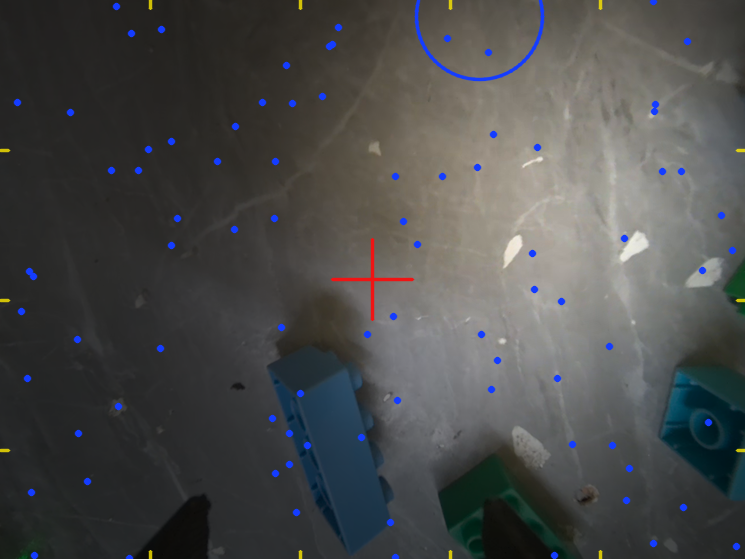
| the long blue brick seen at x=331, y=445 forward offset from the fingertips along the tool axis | 3.1 centimeters |
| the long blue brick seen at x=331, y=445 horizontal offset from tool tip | 0.2 centimeters left |
